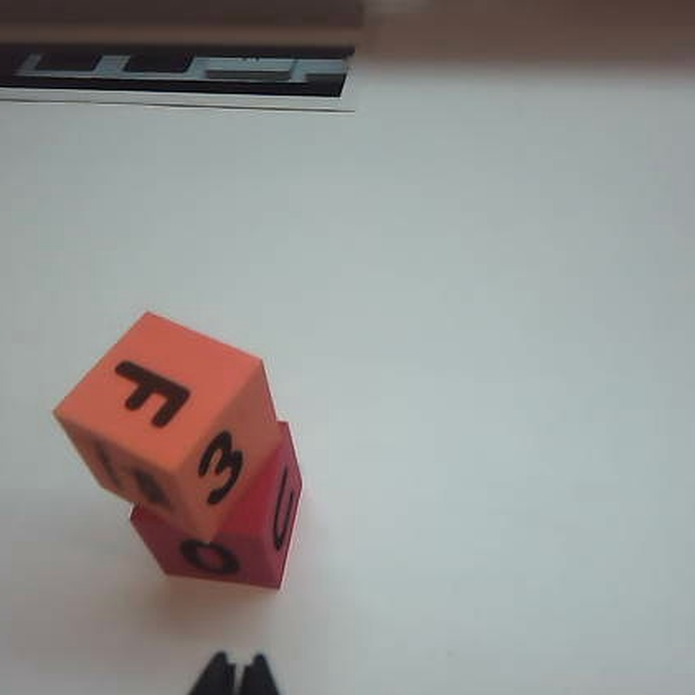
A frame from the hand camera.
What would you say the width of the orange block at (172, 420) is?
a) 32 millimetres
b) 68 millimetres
b
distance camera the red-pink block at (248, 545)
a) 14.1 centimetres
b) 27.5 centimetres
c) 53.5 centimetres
b
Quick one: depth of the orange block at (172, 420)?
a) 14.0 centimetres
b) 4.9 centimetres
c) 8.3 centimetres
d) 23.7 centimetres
d
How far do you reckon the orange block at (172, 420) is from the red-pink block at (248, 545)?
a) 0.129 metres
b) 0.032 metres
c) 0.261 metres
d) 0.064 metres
d
